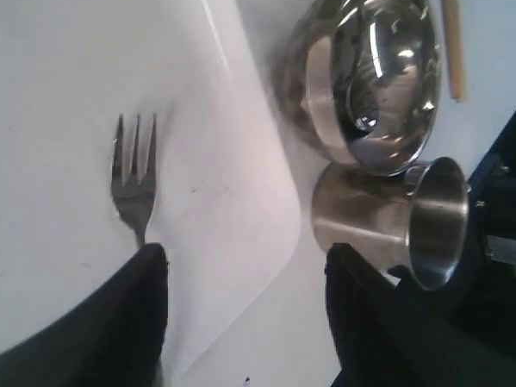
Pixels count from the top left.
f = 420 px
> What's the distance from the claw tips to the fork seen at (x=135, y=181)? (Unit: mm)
98
